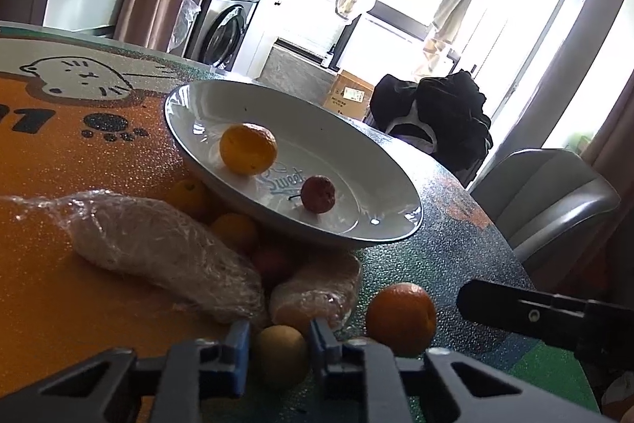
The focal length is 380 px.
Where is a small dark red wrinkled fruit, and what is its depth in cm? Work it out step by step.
Location: (319, 190)
Edge pixels: (318, 175), (318, 213)
Apparent size = 213 - 175 = 38 px
Actual size: about 2.6 cm
Depth = focal length * actual size / apparent size = 380 * 2.6 / 38 = 26.0 cm
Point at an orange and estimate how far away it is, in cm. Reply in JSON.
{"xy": [401, 317], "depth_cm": 18.5}
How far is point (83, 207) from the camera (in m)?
0.159
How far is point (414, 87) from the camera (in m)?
1.192
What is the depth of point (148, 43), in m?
1.090
